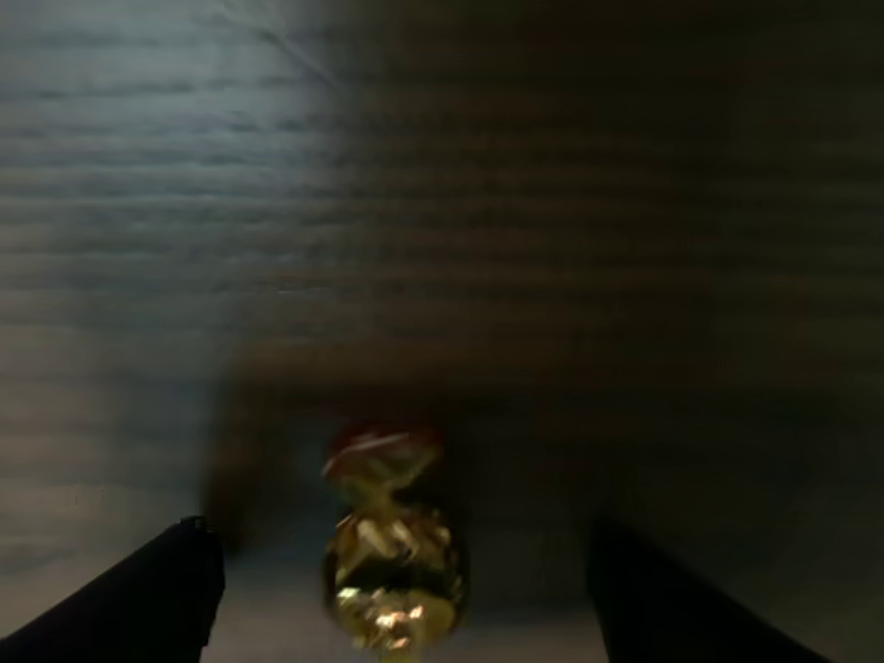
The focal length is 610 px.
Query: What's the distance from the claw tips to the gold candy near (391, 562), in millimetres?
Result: ~14 millimetres
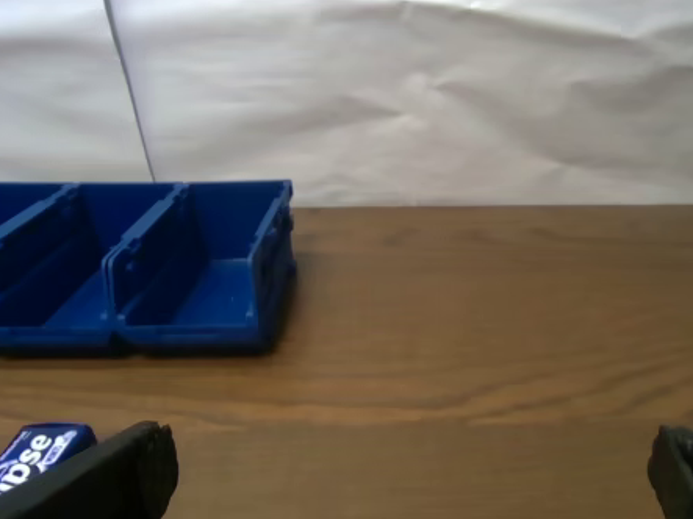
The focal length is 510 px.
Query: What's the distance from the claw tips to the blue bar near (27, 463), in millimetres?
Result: ~269 millimetres
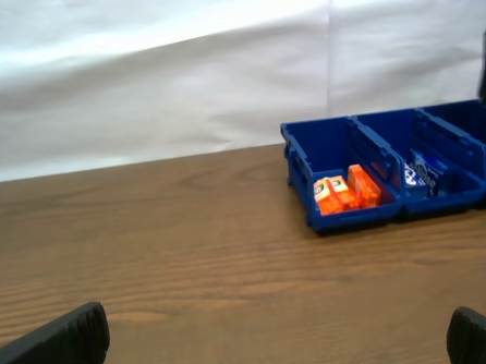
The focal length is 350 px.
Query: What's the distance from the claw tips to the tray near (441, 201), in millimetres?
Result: ~351 millimetres
